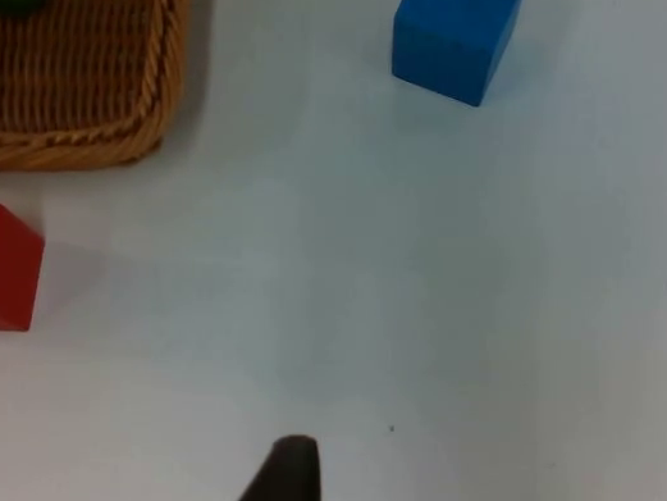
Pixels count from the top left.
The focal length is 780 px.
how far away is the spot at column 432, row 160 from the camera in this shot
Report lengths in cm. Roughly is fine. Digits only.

40

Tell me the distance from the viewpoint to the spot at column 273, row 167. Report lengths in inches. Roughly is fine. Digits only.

16

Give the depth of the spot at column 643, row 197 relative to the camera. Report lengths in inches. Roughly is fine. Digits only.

15

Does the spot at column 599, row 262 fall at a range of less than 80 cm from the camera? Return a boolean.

True

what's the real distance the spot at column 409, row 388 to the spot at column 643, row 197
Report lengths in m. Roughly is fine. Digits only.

0.15

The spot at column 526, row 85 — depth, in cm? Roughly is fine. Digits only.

41

